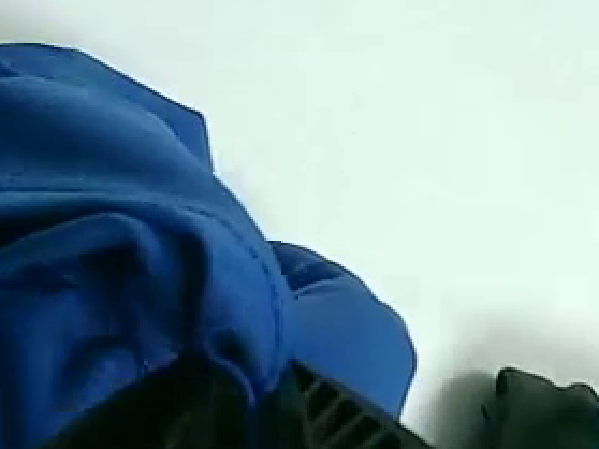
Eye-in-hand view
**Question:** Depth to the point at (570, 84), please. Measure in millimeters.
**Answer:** 349 millimetres.

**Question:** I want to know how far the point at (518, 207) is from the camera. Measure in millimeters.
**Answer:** 324 millimetres.

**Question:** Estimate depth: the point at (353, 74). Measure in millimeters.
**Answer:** 310 millimetres.

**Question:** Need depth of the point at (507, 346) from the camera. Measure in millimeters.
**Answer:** 306 millimetres.

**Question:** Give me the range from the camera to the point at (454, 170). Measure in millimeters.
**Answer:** 316 millimetres.

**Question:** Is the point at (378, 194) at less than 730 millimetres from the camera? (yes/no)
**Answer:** Yes.

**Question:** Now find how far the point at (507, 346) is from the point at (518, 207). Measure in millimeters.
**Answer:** 49 millimetres.

